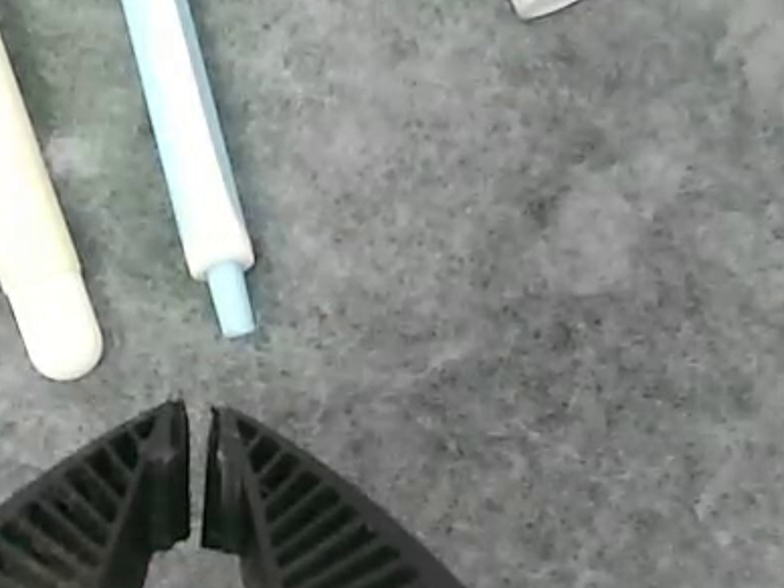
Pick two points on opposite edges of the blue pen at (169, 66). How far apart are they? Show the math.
True span ≈ 1.0 cm
Opposite edges: (139, 74), (202, 58)
Span in pixels = √((202 − 139)² + (74 − 58)²) = 65 px
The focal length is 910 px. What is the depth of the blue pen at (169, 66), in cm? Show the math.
Distance from the camera = focal length × true span / span in pixels = 910 × 1.0 / 65 = 14.0 cm
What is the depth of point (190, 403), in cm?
14.5
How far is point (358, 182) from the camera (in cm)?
15.6
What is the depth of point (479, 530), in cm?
14.9
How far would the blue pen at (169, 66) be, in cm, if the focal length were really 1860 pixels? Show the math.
Distance from the camera = focal length × true span / span in pixels = 1860 × 1.0 / 65 = 28.6 cm
